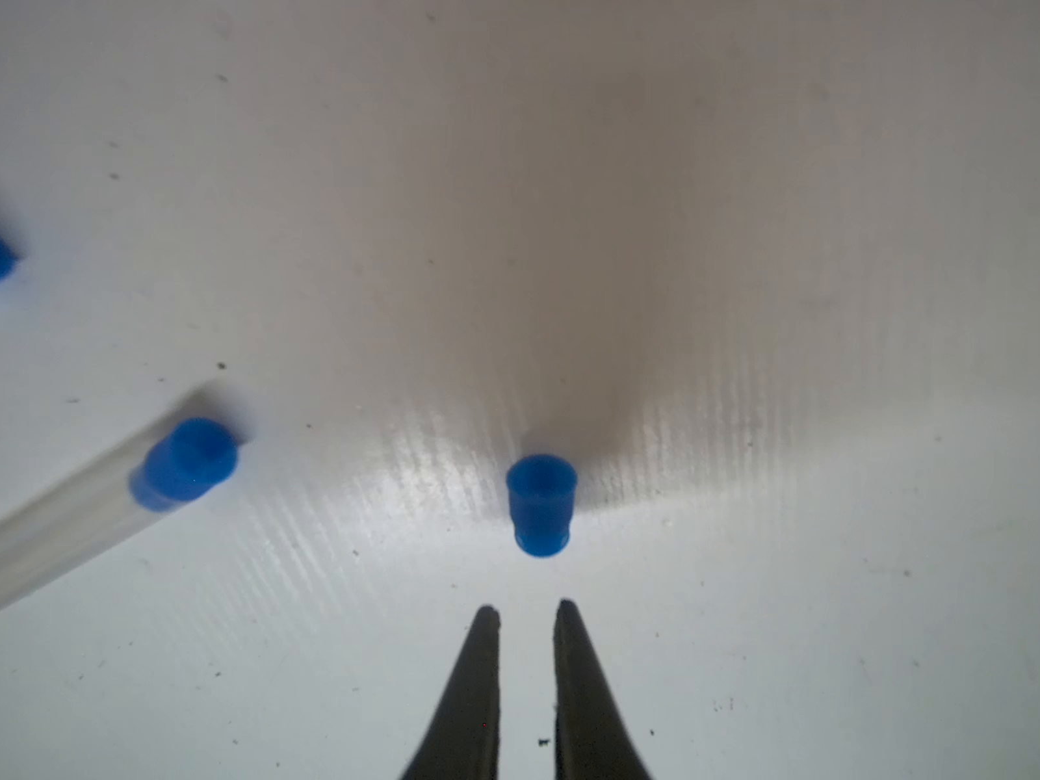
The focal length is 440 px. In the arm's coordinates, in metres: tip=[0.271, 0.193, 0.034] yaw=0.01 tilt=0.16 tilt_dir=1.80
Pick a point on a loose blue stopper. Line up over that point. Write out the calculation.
Loose blue stopper: at (541, 503)
Going straight down, the gripper lands at: (523, 558)
Error right in the image ≈ 0.004 m
Error up in the image ≈ 0.018 m
Image right, in the arm's axes = (cos(yaw), sin(yaw)) = (cos(0.01), sin(0.01)) = (1.000, 0.010)
Image up, in the arm's axes = (-sin(yaw), cos(yaw)) = (-0.010, 1.000)
Move = error right * image right + error up * image up = 0.004 * (1.000, 0.010) + 0.018 * (-0.010, 1.000) = (0.004, 0.018) m
New position = tip + move = (0.271, 0.193) + (0.004, 0.018) = (0.275, 0.211) m
Length of the move = sqrt(0.004^2 + 0.018^2) = 0.018 m
Lined up before the move (within 0.02 m)? 0.018 < 0.02, so yes
